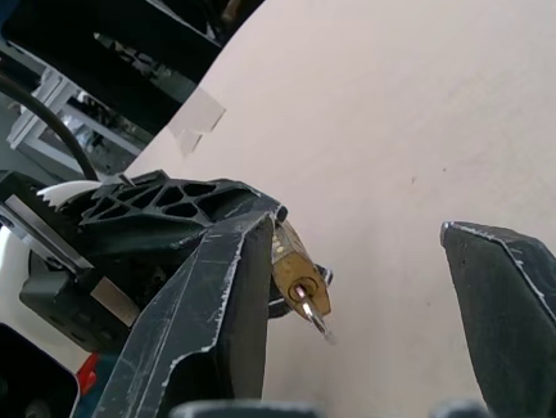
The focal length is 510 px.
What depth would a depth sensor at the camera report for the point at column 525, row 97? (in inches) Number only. 8.6
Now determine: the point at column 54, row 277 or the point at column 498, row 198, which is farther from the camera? point at column 498, row 198
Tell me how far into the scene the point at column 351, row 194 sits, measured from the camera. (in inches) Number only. 10.9
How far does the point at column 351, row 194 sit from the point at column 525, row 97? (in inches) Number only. 4.0
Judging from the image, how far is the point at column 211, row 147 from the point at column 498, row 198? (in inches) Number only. 11.9
